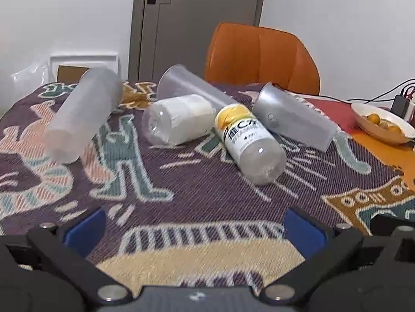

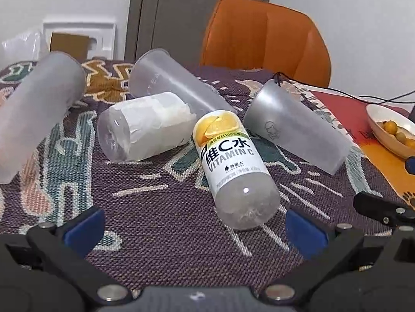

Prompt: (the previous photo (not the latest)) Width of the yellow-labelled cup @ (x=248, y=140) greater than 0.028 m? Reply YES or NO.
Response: YES

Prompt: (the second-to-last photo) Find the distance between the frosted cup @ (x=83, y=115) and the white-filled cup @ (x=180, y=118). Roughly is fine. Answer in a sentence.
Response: Going straight from the frosted cup @ (x=83, y=115) to the white-filled cup @ (x=180, y=118) covers 0.13 m.

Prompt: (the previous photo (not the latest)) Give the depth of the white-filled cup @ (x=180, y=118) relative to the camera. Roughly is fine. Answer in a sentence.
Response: The range from the camera to the white-filled cup @ (x=180, y=118) is 0.39 m.

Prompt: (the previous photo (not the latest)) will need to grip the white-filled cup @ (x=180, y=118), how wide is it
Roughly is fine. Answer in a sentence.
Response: The white-filled cup @ (x=180, y=118) measures 0.07 m across.

